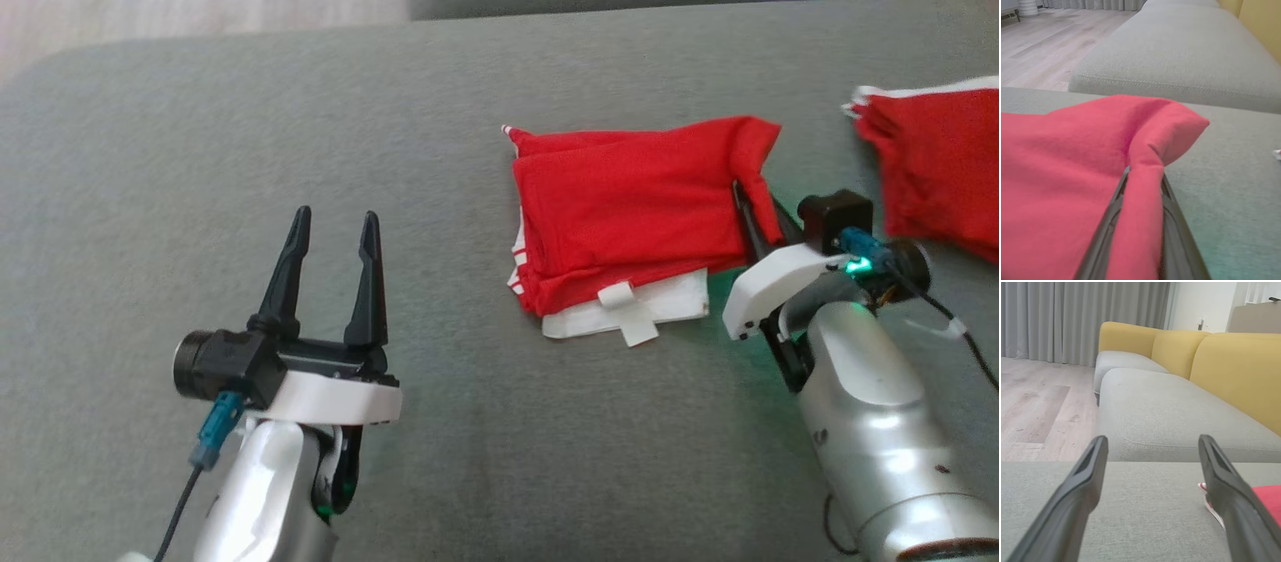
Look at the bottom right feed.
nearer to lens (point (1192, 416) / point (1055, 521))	point (1055, 521)
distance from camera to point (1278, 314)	126.3 cm
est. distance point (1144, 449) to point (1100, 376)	128.6 cm
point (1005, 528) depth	22.8 cm
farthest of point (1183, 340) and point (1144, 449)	point (1183, 340)
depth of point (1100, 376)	173.3 cm
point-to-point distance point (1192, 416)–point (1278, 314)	103.0 cm
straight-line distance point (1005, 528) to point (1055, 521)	21.1 cm
